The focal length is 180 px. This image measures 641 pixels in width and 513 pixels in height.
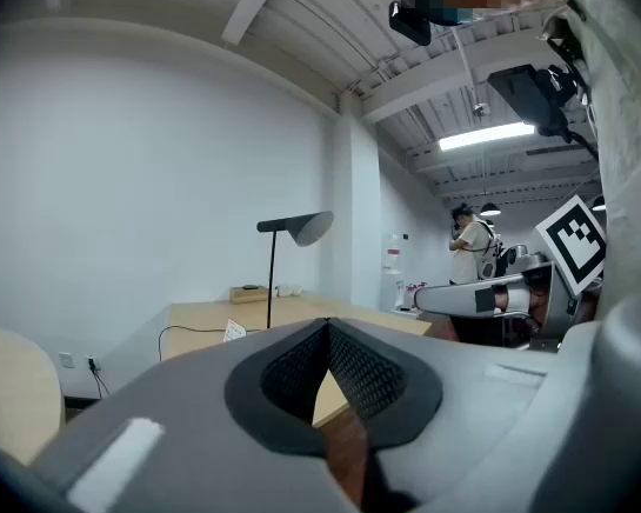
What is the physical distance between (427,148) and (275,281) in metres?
3.973

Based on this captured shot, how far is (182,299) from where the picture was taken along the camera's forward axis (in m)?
0.931

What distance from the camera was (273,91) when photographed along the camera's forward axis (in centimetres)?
120.3

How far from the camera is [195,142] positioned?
34.79 inches

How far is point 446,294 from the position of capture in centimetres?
14.9

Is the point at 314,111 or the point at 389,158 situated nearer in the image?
the point at 314,111

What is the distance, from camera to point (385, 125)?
2486 millimetres

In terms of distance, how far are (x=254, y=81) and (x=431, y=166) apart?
12.692 ft

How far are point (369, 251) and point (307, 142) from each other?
1.274 meters

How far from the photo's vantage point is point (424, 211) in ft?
13.455

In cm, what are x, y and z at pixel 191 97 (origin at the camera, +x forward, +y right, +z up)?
(78.0, -91.9, 108.1)

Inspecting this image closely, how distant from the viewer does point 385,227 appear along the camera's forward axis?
8.811 feet

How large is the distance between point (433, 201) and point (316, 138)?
4.809 meters

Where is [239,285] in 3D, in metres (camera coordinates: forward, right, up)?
(1.177, -0.561, -0.208)

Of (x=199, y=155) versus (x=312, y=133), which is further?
(x=312, y=133)

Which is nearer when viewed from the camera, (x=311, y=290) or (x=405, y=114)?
(x=311, y=290)

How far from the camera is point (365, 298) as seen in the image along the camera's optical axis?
5.869 feet

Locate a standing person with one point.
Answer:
(472, 247)
